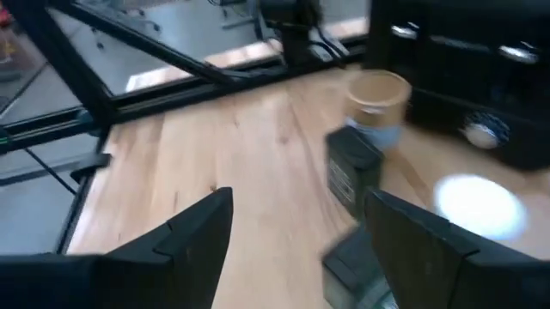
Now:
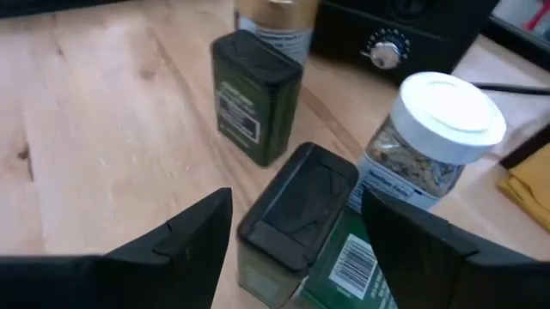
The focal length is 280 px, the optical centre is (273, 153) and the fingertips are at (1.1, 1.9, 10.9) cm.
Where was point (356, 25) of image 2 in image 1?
[447, 109]
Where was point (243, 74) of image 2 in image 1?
[342, 158]
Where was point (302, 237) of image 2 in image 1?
[358, 270]
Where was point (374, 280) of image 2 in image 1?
out of view
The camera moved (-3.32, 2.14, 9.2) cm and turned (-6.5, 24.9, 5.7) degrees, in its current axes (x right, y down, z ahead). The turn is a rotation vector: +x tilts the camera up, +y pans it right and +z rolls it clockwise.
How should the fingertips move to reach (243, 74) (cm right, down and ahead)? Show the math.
In image 1: (342, 158)
Lens distortion: small
With the camera's turn undone = (342, 158) rotated by (6.5, -24.9, -5.7) degrees = (217, 125)
Disparity in y = 125 − 74 = 51 px
Pixels from centre = 125 − 153 = -28 px
Depth = (focal length × move down − pixels from centre × move ahead) / disparity = (280 × 2.14 − (-28) × 9.2) / 51 = (599.2 − (-257.6)) / 51 = 856.8 / 51 = 16.8 cm
Right of the camera = (x − centre x) × depth / focal length = (243 − 273) × 16.8 / 280 = -1.8 cm
Down from the camera = (y − centre y) × depth / focal length = (74 − 153) × 16.8 / 280 = -4.7 cm
Offset = (right, down, depth) − fingertips = (-1.8, -4.7, 16.8) − (1.1, 1.9, 10.9) = (-2.9, -6.6, 5.9) cm
Between the fingers? no
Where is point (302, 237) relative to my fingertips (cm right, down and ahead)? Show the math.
In image 1: (358, 270)
Lens distortion: small
With the camera's turn undone = (358, 270) rotated by (6.5, -24.9, -5.7) degrees = (242, 228)
Disparity in x = 242 − 302 = -60 px
Pixels from centre = 242 − 273 = -31 px
Depth = (focal length × move right − pixels from centre × move ahead) / disparity = (280 × (-3.32) − (-31) × 9.2) / (-60) = (-929.6 − (-285.2)) / (-60) = -644.4 / (-60) = 10.7 cm
Right of the camera = (x − centre x) × depth / focal length = (302 − 273) × 10.7 / 280 = 1.1 cm
Down from the camera = (y − centre y) × depth / focal length = (237 − 153) × 10.7 / 280 = 3.2 cm
Offset = (right, down, depth) − fingertips = (1.1, 3.2, 10.7) − (1.1, 1.9, 10.9) = (0.0, 1.3, -0.2) cm
Between the fingers? maybe
